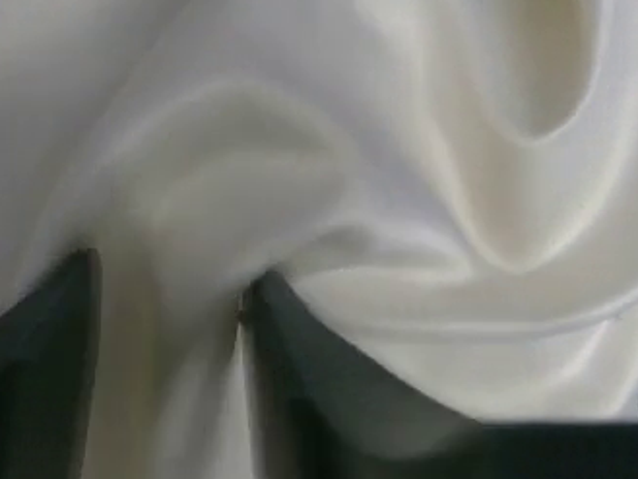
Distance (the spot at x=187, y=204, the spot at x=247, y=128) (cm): 2
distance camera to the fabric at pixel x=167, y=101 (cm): 15
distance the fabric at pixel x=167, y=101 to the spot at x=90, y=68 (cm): 4
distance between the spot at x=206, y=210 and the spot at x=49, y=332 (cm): 5
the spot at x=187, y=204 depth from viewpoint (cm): 15
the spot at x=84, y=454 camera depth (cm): 15
